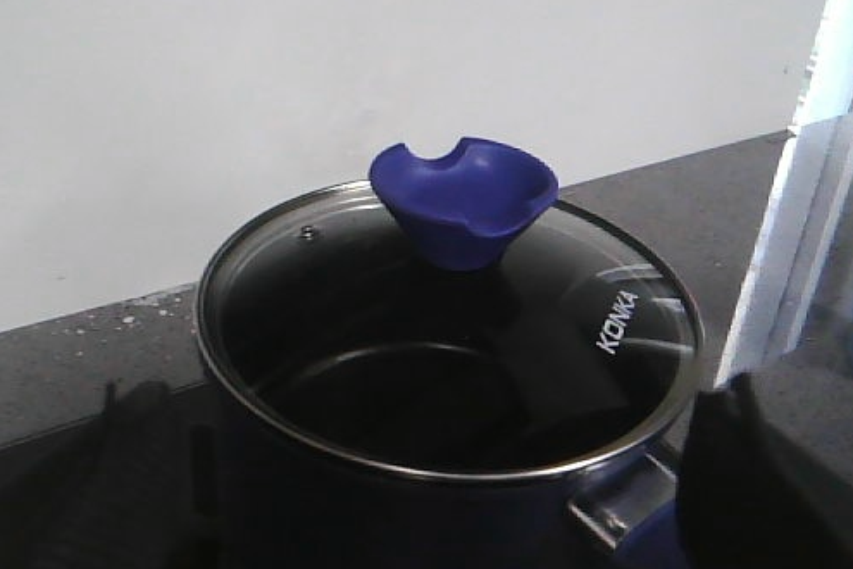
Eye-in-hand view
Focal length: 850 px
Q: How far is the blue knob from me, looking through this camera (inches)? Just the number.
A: 10.9
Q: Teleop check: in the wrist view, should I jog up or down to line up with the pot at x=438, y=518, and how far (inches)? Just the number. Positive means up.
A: -3.6
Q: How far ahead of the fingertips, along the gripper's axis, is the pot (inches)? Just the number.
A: 3.6
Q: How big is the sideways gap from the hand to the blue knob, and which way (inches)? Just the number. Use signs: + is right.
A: 0.5
